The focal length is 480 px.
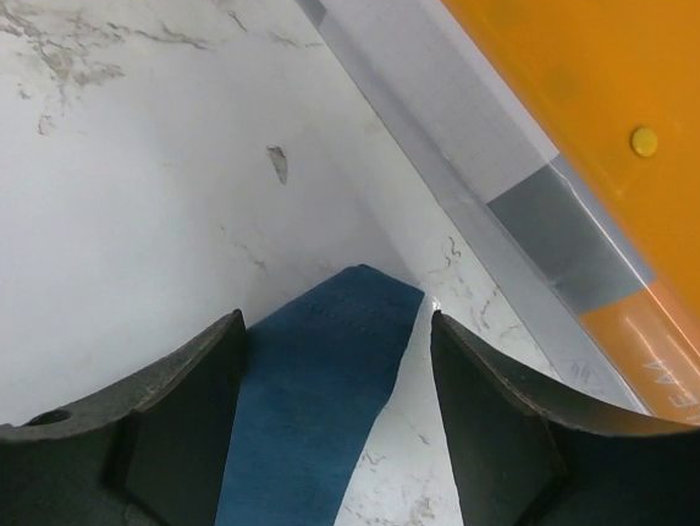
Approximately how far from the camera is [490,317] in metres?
0.161

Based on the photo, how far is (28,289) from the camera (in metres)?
0.154

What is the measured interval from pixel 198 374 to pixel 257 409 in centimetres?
5.6

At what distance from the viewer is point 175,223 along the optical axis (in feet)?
0.506

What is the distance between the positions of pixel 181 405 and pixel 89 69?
0.387 ft

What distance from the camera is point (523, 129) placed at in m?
0.121

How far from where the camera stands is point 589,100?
12.3 centimetres

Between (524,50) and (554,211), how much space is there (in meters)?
0.042

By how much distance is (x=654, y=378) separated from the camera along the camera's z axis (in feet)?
0.446

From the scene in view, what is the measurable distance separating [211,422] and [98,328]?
69 millimetres

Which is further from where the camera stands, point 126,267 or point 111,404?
point 126,267

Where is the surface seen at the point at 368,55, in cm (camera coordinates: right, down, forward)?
(0.5, -5.7, 13.0)

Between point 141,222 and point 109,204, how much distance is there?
0.012m

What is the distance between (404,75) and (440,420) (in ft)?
0.363

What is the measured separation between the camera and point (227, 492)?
6.03 inches

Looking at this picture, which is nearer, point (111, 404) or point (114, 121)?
point (111, 404)

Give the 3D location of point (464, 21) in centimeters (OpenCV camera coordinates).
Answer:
(2.9, -6.1, 11.9)

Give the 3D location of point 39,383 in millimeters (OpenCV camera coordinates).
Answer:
(-104, 40, 157)

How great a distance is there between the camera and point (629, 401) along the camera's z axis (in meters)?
0.146

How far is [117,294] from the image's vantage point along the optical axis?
155mm
